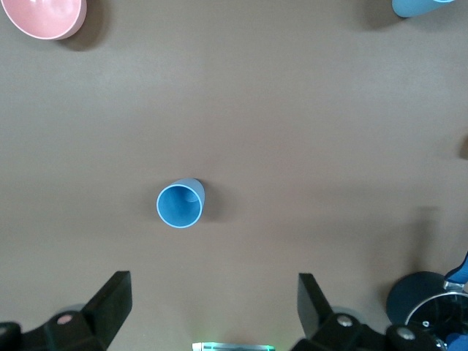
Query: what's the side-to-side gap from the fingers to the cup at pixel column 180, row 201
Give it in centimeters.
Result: 9.6 cm left
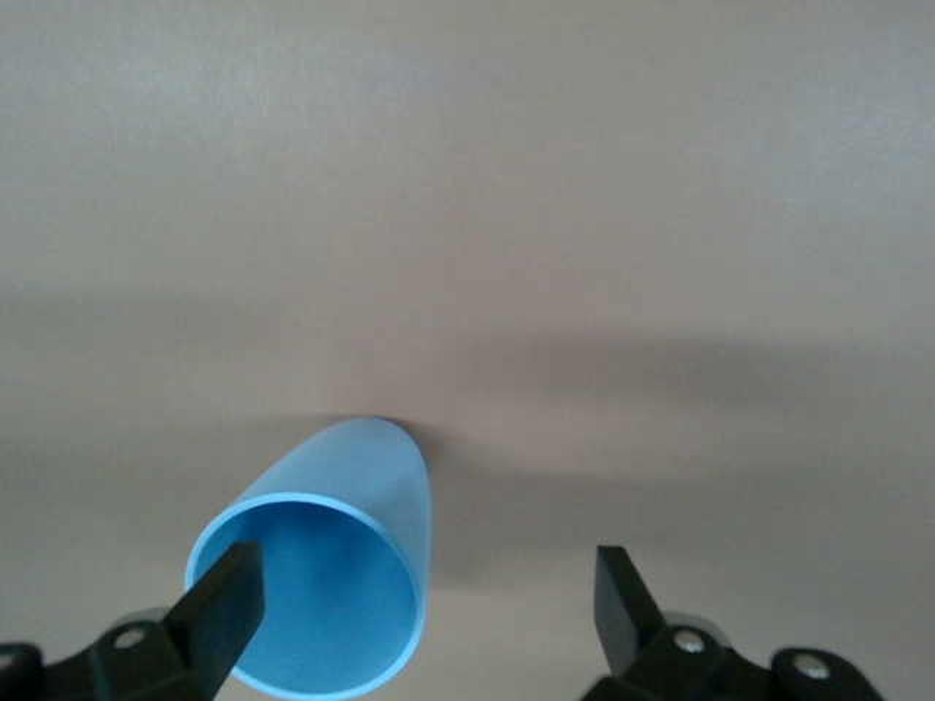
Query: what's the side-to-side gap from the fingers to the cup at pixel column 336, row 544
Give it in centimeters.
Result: 5.0 cm left
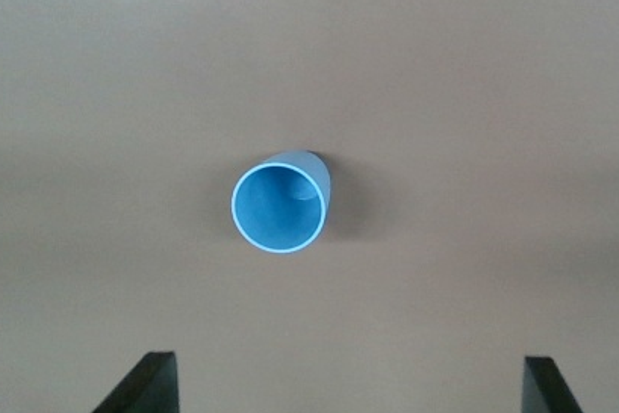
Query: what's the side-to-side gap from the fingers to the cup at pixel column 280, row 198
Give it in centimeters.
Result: 9.6 cm left
